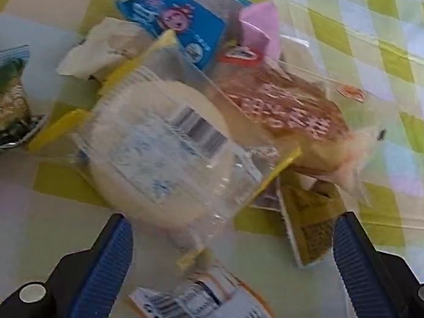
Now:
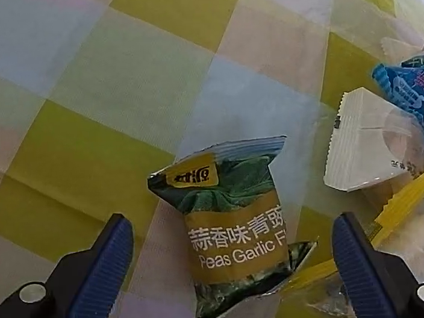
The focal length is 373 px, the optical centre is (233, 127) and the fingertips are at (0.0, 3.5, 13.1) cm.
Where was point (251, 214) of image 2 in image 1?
[3, 95]
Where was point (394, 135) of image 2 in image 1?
[117, 36]
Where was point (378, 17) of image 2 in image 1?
out of view
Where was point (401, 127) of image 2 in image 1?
[126, 32]
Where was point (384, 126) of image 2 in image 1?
[111, 33]
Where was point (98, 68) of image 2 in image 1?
out of view
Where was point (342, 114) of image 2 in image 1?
[88, 36]
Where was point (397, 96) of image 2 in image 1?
[134, 17]
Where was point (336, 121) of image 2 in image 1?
[82, 40]
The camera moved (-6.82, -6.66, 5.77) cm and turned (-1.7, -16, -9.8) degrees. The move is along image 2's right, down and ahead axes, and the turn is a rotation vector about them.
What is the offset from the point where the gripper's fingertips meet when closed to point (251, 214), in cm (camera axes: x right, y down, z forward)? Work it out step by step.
In image 1: (3, 95)
Lens distortion: too large to triangulate
Depth by eye ≈ 12.4 cm
Right of the camera = (x - centre x) · depth / focal length = (251 - 233) · 12.4 / 373 = 0.6 cm
Down from the camera = (y - centre y) · depth / focal length = (214 - 127) · 12.4 / 373 = 2.9 cm
From the fingertips = (right, down, depth) - fingertips = (0.6, 2.9, 12.4) - (0.0, 3.5, 13.1) = (0.6, -0.6, -0.7) cm
Between the fingers? yes
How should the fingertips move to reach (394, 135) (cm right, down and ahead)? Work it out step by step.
In image 1: (117, 36)
Lens distortion: too large to triangulate
Depth by eye ≈ 15.1 cm
Right of the camera ≈ 7.0 cm
Down from the camera ≈ 0.3 cm
From the fingertips = (right, down, depth) - fingertips = (7.0, 0.3, 15.1) - (0.0, 3.5, 13.1) = (7.0, -3.2, 2.0) cm
Between the fingers? no
